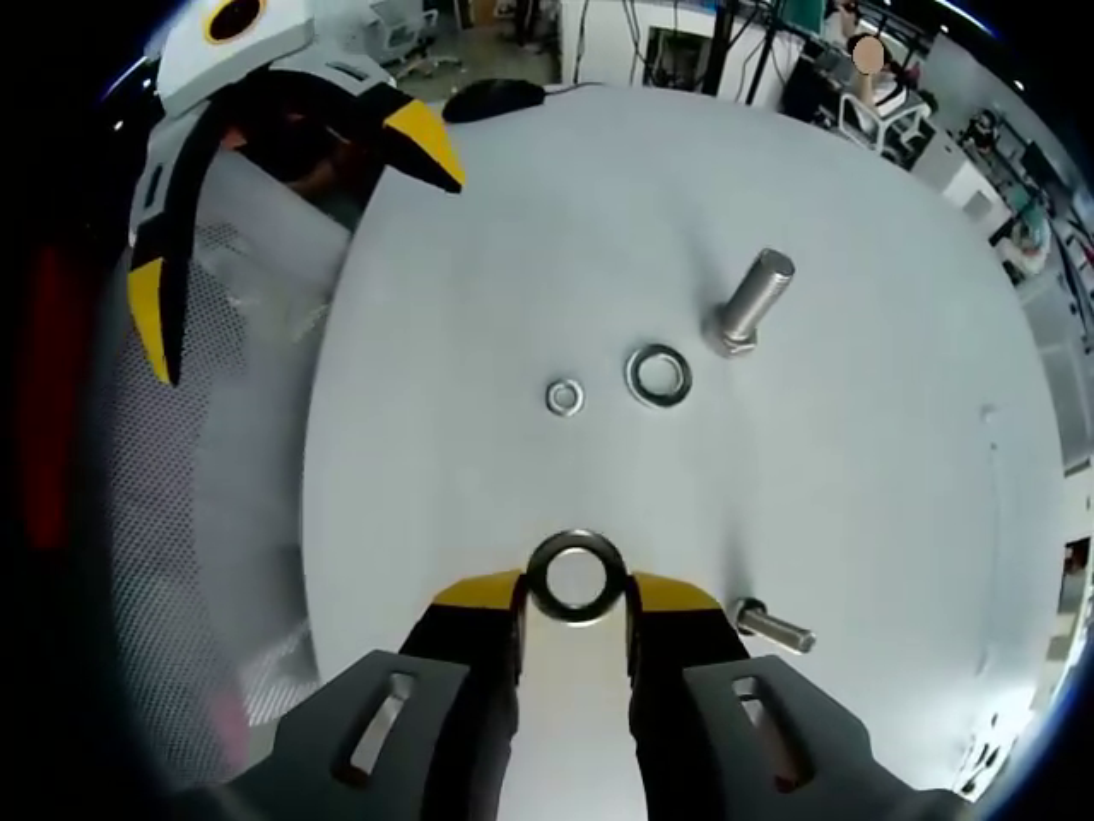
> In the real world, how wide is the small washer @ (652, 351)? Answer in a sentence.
It's about 3.3 cm across.
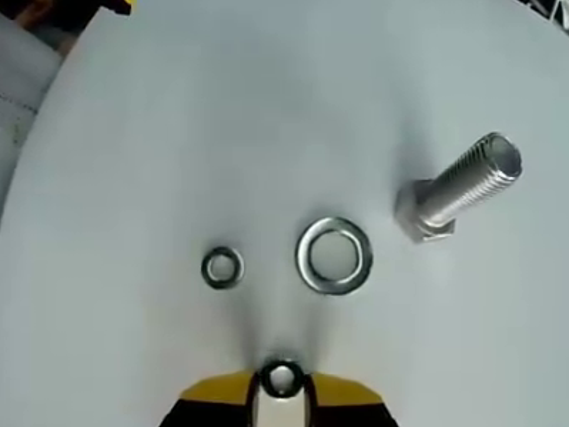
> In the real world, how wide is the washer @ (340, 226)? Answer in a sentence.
It's about 3.5 cm across.
